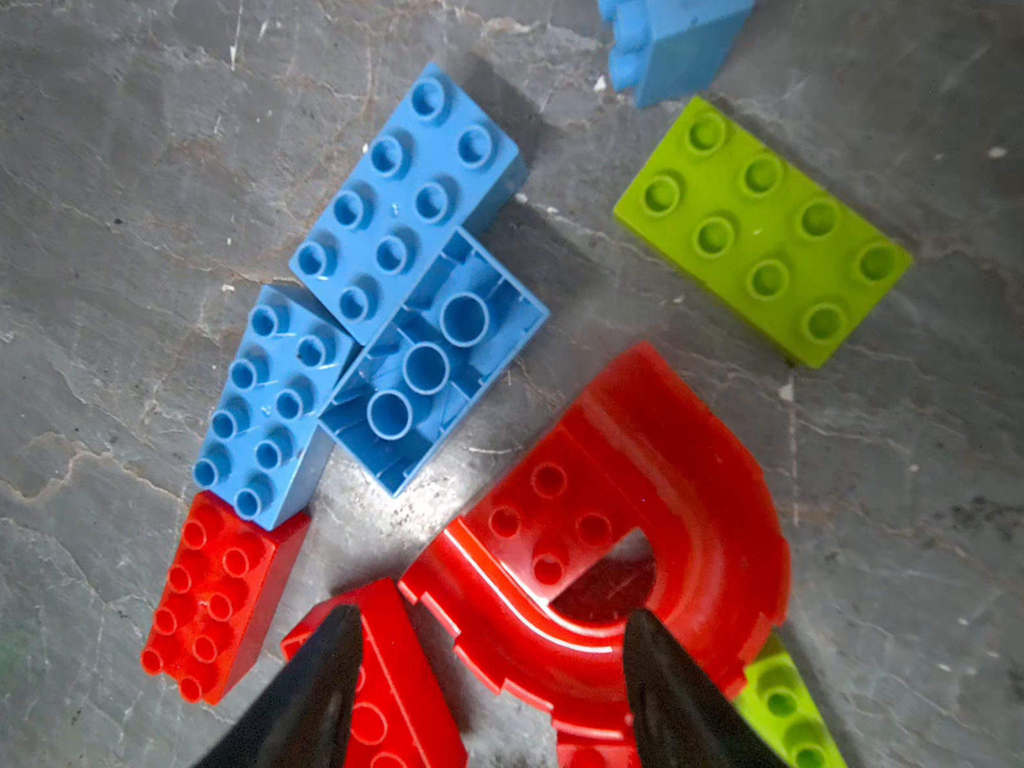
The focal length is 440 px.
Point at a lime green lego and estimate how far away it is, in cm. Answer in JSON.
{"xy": [718, 203], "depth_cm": 10.8}
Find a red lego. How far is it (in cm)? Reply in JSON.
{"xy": [235, 560], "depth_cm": 13.7}
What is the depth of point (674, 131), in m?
0.11
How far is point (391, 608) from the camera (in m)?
0.14
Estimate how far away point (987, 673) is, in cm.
11.8
